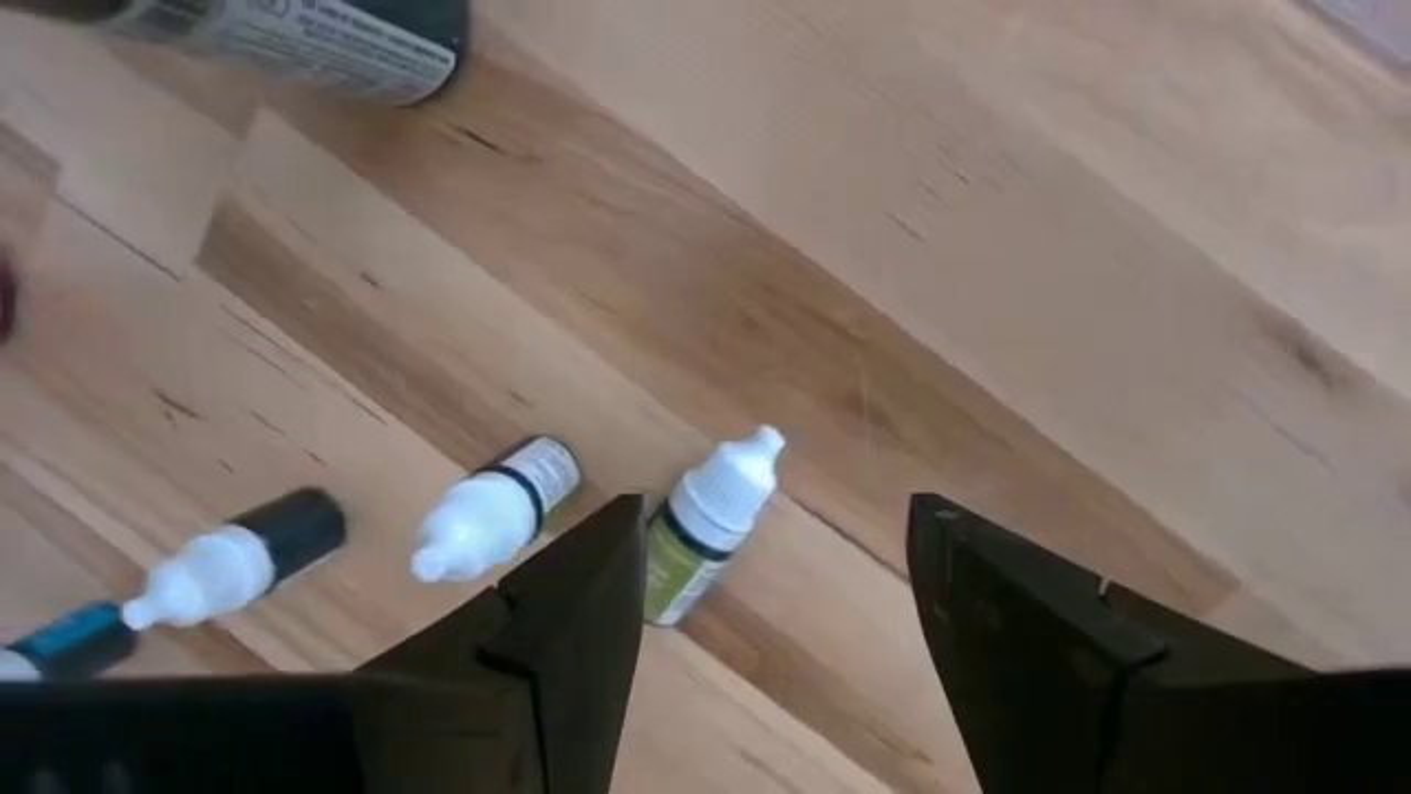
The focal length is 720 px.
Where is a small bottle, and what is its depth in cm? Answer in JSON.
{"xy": [272, 541], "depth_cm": 16.0}
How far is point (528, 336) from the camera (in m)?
0.159
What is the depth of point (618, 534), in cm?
8.9
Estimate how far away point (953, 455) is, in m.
0.148
